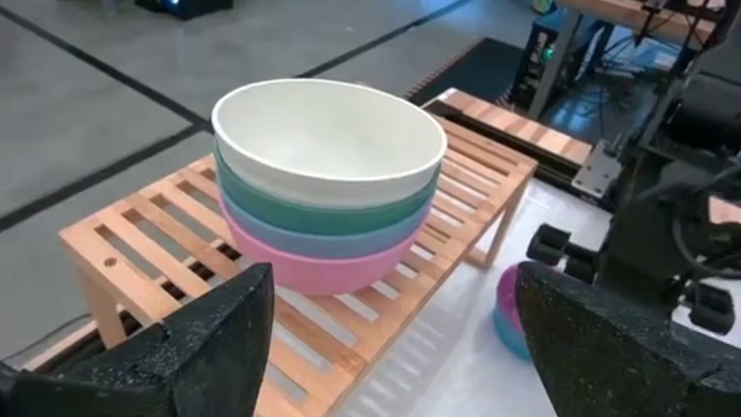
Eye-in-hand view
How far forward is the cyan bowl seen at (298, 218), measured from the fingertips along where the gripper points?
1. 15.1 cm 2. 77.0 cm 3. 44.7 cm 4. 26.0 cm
1
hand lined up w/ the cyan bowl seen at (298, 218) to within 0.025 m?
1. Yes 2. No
2
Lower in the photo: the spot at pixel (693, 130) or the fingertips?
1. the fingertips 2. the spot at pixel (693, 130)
1
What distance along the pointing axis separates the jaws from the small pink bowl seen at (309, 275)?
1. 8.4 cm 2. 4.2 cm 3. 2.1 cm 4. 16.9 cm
4
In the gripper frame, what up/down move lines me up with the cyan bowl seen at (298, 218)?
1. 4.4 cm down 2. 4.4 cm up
1
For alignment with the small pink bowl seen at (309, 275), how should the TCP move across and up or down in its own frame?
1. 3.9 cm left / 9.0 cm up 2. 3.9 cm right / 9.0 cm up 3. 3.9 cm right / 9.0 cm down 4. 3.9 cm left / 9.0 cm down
4
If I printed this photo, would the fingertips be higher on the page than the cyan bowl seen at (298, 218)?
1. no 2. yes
1
